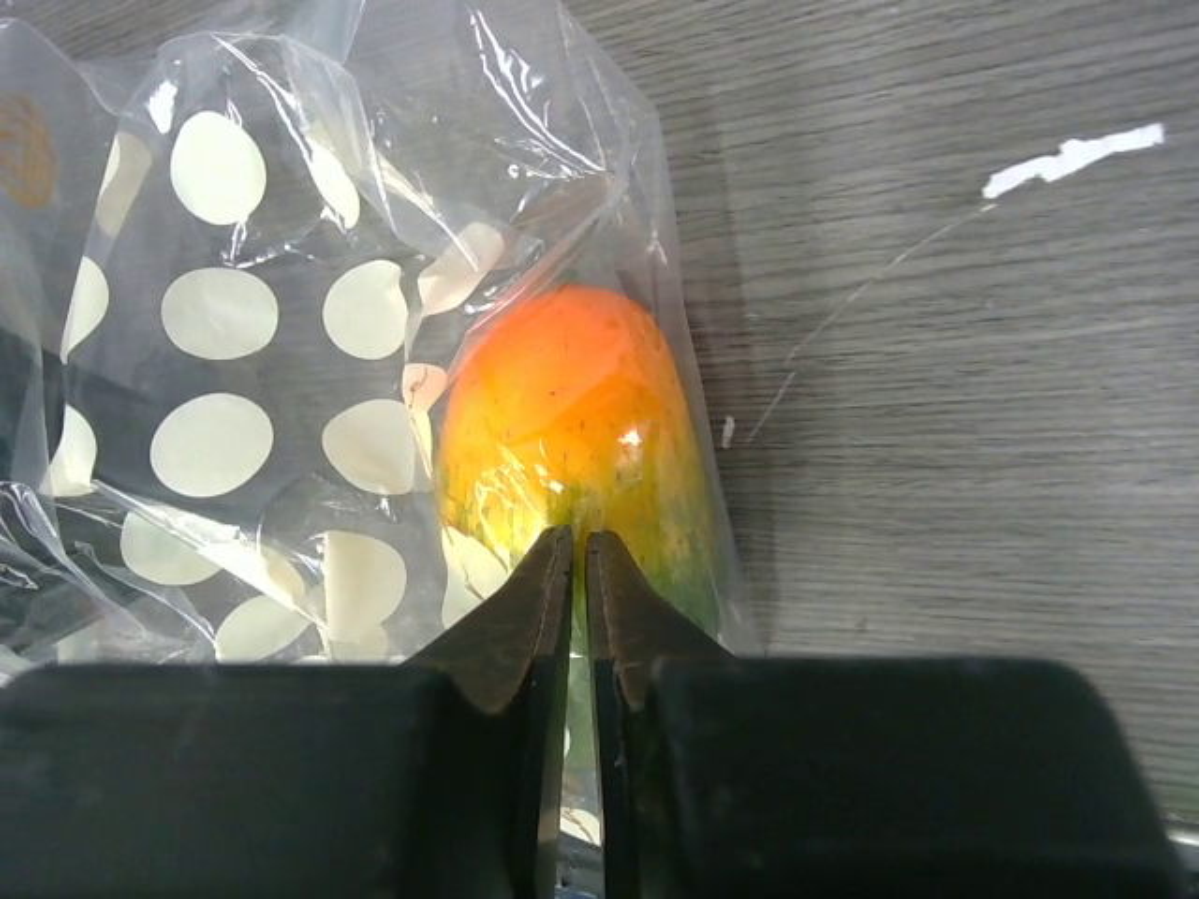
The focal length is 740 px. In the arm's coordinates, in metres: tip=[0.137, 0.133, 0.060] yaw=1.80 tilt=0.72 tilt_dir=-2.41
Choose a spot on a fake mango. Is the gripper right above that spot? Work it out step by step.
Fake mango: pixel (568, 429)
Spot straight below the gripper: (655, 481)
Gap right in the picture ≈ -0.002 m
Gap up in the picture ≈ 0.024 m
Picture right, in the arm's axes = (cos(yaw), sin(yaw)) = (cos(1.80), sin(1.80)) = (-0.227, 0.974)
Picture up, in the arm's axes = (-sin(yaw), cos(yaw)) = (-0.974, -0.227)
Move = gap right × picture right + gap up × picture up = -0.002 × (-0.227, 0.974) + 0.024 × (-0.974, -0.227) = (-0.023, -0.007) m
Goal = tip + move = (0.137, 0.133) + (-0.023, -0.007) = (0.114, 0.126) m
Length of the move = √((-0.023)² + (-0.007)²) = 0.024 m
Lined up (within 0.02 m)? 0.024 ≥ 0.02, so no
